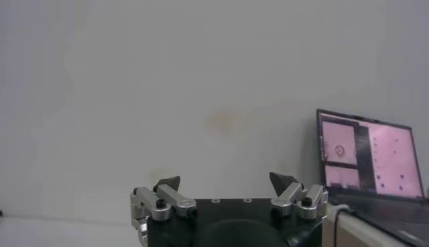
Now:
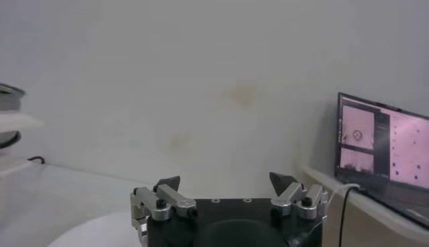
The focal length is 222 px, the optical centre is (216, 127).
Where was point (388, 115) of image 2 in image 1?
[366, 128]
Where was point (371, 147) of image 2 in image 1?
[354, 162]
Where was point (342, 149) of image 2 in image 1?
[326, 166]
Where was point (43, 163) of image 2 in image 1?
[1, 216]
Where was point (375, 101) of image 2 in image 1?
[353, 115]
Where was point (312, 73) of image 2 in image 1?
[289, 92]
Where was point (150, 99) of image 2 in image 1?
[123, 131]
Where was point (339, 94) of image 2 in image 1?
[317, 111]
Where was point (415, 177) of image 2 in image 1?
[401, 188]
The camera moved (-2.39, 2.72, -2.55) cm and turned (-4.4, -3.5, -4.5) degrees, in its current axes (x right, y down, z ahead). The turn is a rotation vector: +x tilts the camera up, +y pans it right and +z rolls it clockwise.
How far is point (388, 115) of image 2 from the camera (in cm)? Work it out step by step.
Same point in image 1: (366, 128)
Lens distortion: small
Without the rotation = (366, 128) rotated by (4.4, 3.5, 4.5) degrees = (387, 123)
Disparity in y = 123 - 115 = 8 px, too small to triangulate
Depth ≈ 70.8 cm
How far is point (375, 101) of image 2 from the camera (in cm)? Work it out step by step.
Same point in image 1: (353, 115)
Lens distortion: small
Without the rotation = (353, 115) rotated by (4.4, 3.5, 4.5) degrees = (375, 109)
Disparity in y = 109 - 101 = 8 px, too small to triangulate
Depth ≈ 74.6 cm
